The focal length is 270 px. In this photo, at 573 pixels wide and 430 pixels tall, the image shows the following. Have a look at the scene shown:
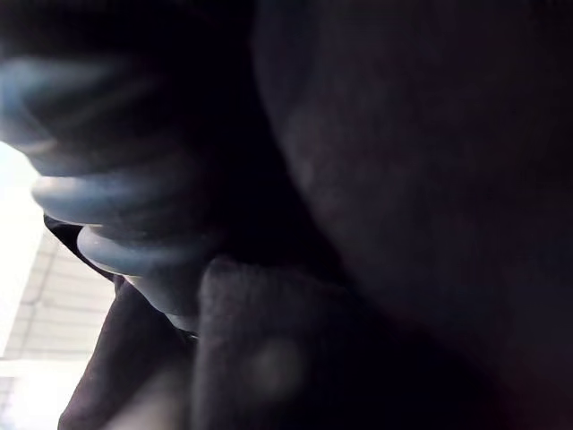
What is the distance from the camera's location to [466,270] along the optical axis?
2.40 inches

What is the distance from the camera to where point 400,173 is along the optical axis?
0.060m

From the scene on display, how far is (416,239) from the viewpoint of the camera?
0.062m

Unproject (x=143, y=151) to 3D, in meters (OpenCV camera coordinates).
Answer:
(-0.027, -0.015, 0.053)

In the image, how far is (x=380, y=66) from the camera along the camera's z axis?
4.9 centimetres

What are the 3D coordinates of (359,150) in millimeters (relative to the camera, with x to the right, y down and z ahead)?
(18, -17, 61)

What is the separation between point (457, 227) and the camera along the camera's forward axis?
2.37 inches

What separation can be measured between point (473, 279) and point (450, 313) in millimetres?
12

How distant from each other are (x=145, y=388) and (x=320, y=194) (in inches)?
2.63

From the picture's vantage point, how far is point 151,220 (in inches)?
2.29

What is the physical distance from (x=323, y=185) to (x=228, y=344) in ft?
0.129

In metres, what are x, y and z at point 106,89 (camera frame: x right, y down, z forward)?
(-0.031, -0.025, 0.048)

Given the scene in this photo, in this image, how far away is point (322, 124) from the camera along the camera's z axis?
6.1 cm

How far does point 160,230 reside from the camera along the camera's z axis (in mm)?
60

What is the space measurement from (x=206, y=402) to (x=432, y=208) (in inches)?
2.34

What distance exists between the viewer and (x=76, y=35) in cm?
4.3

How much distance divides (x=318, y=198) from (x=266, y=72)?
0.027 metres

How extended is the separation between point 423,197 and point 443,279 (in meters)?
0.019
